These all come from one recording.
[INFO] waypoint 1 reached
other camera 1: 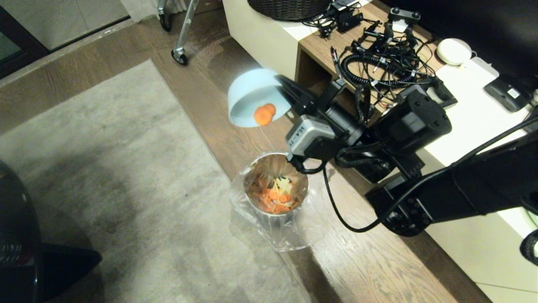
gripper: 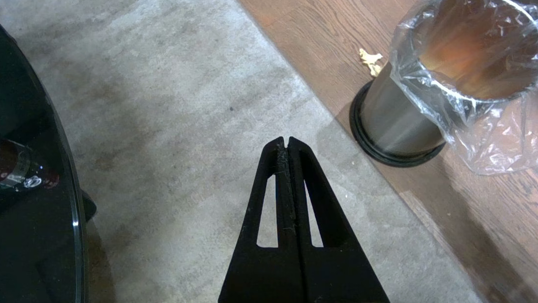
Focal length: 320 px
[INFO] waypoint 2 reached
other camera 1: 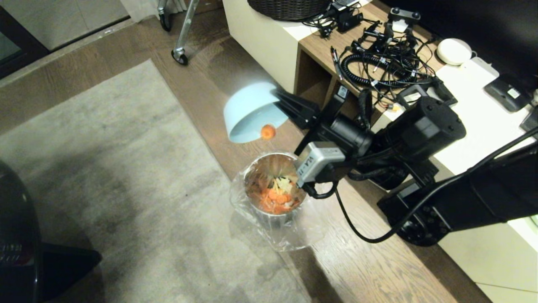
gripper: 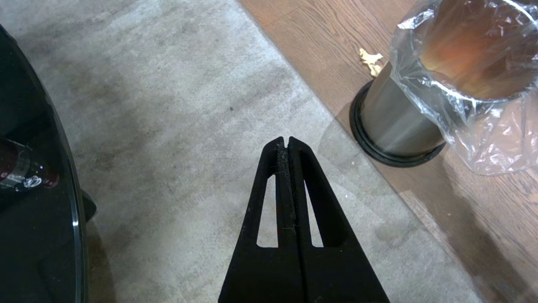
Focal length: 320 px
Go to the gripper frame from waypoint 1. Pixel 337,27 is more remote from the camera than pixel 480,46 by 0.30 m.
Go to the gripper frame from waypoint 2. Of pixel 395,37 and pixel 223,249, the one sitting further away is pixel 223,249.
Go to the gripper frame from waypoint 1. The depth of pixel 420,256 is 0.69 m.
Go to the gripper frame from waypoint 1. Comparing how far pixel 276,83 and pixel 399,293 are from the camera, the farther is pixel 276,83.
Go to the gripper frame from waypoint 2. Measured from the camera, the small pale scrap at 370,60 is 0.85 m away.
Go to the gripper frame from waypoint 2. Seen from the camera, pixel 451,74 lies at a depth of 0.68 m.
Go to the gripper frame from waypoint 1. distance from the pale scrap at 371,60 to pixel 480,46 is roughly 0.29 m
